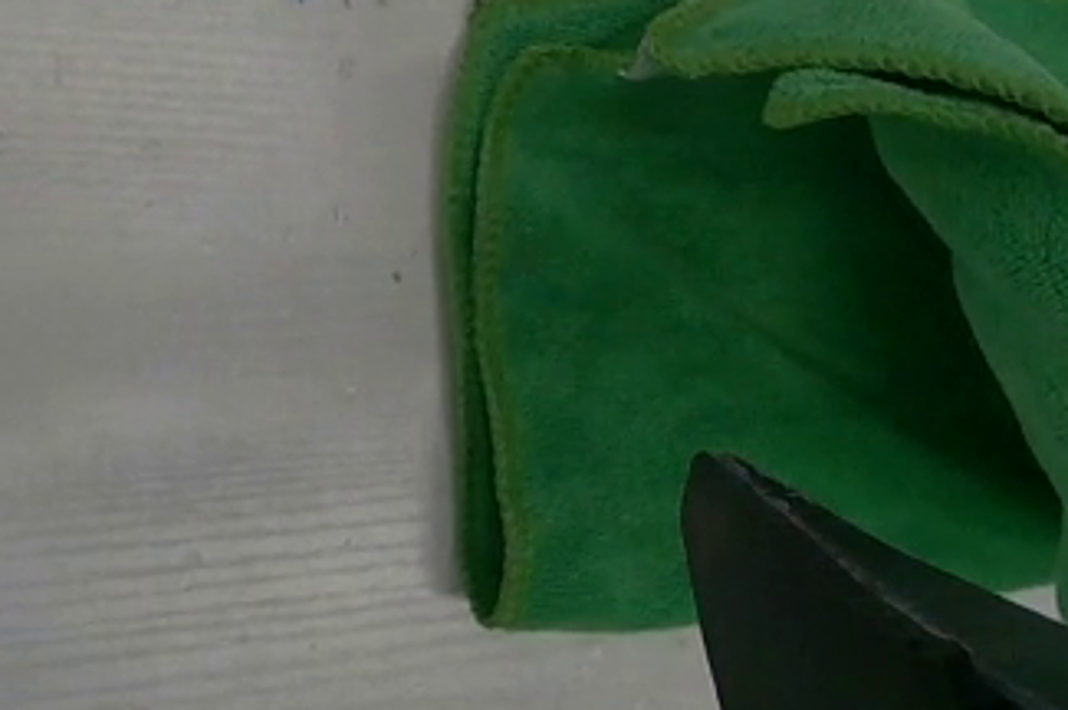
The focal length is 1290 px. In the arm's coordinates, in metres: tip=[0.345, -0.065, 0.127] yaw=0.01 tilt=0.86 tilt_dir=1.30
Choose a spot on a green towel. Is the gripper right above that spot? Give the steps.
Green towel: at (856, 221)
Going straight down, the gripper lands at: (157, 368)
Error right in the picture ≈ 0.161 m
Error up in the picture ≈ 0.030 m
Picture right, in the arm's axes = (cos(yaw), sin(yaw)) = (cos(0.01), sin(0.01)) = (1.000, 0.010)
Picture up, in the arm's axes = (-sin(yaw), cos(yaw)) = (-0.010, 1.000)
Move = error right × picture right + error up × picture up = 0.161 × (1.000, 0.010) + 0.030 × (-0.010, 1.000) = (0.161, 0.032) m
Target = tip + move = (0.345, -0.065) + (0.161, 0.032) = (0.506, -0.033) m
Distance to move = √(0.161² + 0.032²) = 0.164 m
Lined up (within 0.02 m)? 0.164 ≥ 0.02, so no
